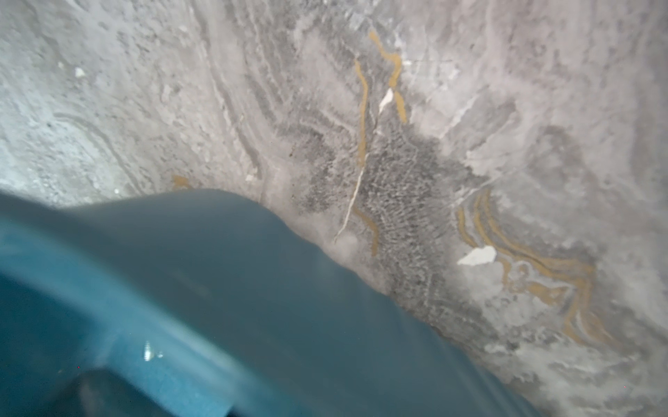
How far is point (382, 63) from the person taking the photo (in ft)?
0.247

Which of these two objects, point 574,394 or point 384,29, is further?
point 574,394

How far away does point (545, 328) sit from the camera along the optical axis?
0.089m

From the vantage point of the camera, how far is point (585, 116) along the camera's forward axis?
0.072 meters

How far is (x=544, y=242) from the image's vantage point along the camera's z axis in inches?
3.24

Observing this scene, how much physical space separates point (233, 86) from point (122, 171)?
5.7 centimetres

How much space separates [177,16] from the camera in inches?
3.10

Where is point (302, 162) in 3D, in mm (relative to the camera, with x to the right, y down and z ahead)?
(-7, -15, 85)

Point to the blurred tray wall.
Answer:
(253, 288)

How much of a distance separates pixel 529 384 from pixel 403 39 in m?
0.133

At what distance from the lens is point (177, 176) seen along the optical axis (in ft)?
0.301

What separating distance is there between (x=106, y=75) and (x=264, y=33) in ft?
0.201

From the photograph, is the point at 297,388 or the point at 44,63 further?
the point at 44,63

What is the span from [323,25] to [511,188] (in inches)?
3.16

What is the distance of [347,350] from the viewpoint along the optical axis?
0.260 feet

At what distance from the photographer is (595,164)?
75 millimetres

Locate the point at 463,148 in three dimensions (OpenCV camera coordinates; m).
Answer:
(0.048, -0.018, 0.078)
